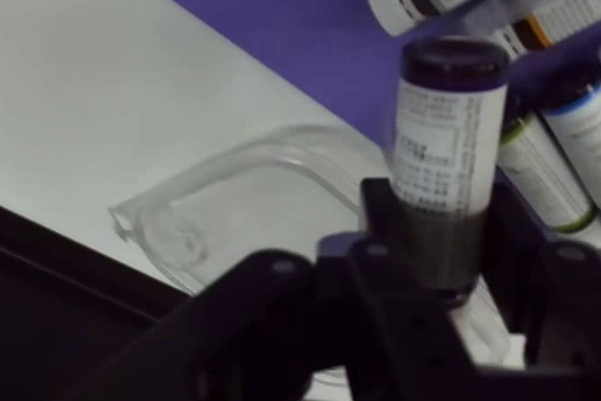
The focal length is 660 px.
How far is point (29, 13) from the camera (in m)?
0.27
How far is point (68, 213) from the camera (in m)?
0.34
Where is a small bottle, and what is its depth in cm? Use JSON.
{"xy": [450, 140], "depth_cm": 14.9}
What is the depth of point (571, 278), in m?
0.12
